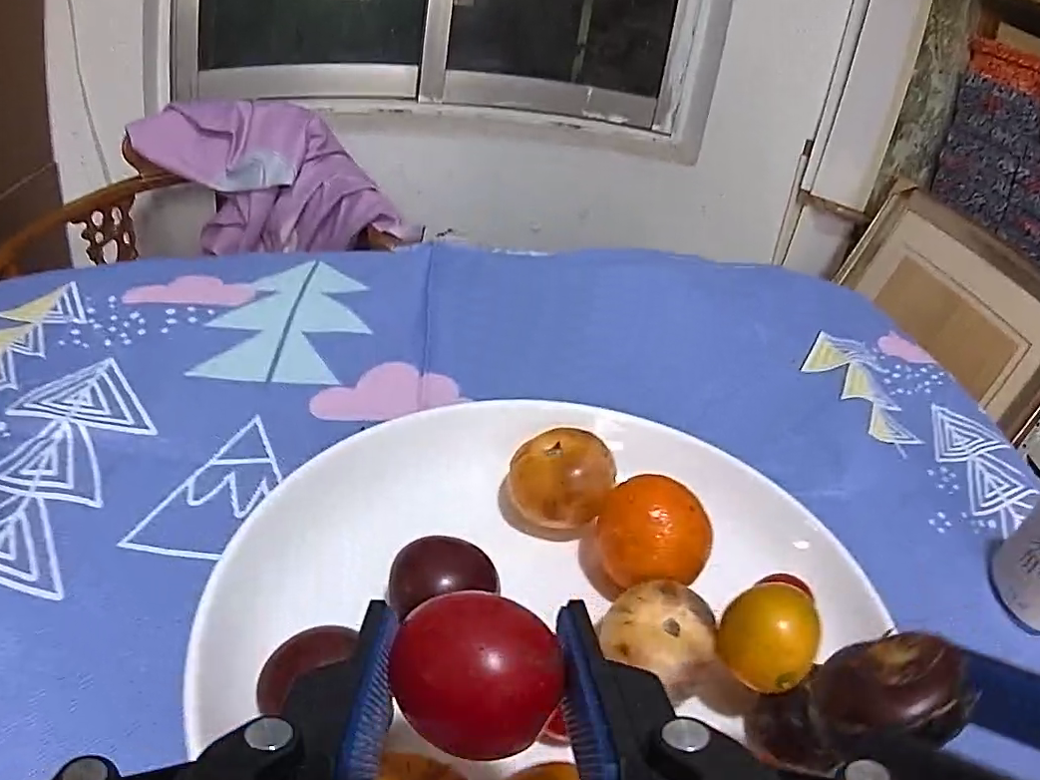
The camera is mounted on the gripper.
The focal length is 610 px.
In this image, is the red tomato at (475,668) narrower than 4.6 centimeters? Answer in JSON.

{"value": true}

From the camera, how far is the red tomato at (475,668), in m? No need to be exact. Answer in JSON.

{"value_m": 0.10}

